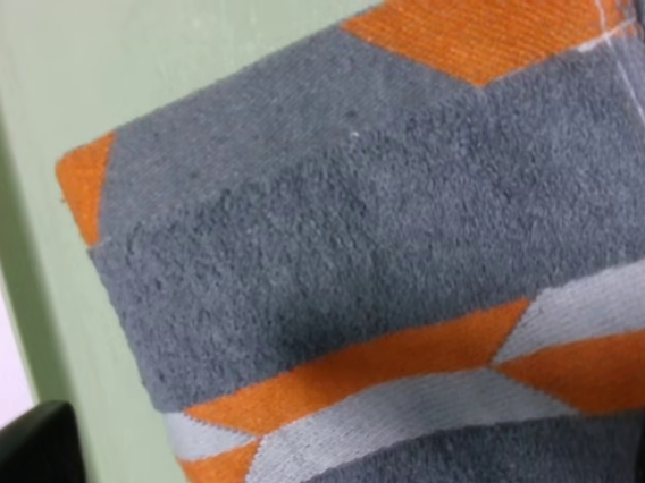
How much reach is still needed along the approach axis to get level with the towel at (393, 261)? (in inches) 2.0 inches
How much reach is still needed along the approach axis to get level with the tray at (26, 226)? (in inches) 4.7 inches
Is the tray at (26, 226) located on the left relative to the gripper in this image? yes
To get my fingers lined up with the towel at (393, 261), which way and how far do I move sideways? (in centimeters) right by 1.1 centimeters
